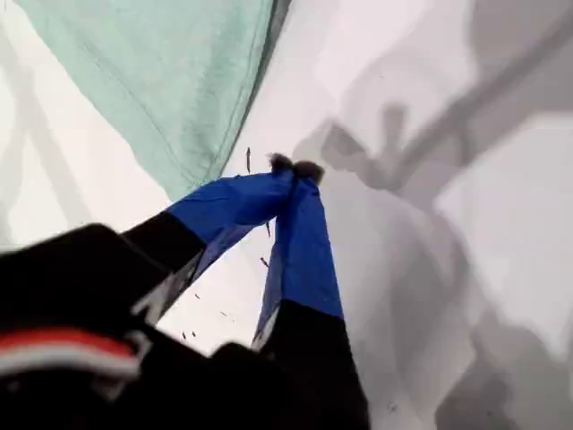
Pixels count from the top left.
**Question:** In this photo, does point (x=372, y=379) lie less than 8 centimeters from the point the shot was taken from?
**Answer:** No

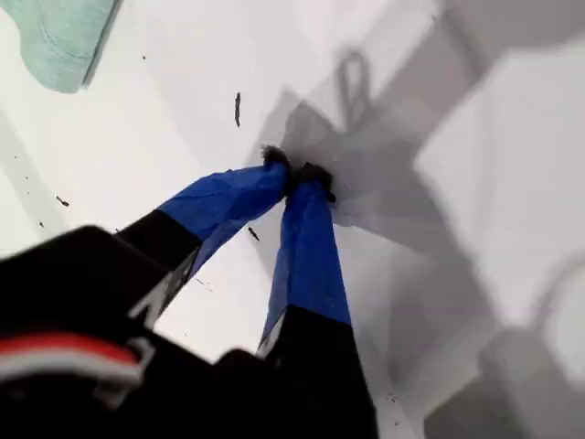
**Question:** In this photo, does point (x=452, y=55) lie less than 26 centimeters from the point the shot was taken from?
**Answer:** Yes

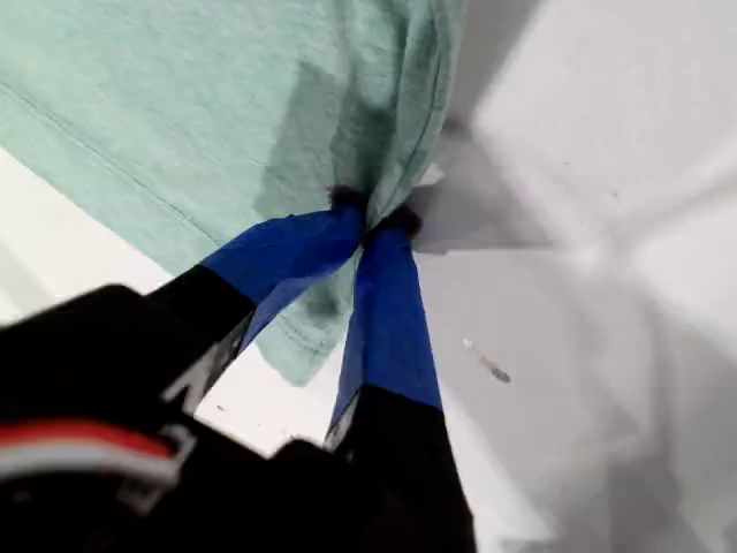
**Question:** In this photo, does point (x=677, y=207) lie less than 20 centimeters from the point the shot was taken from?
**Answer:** Yes

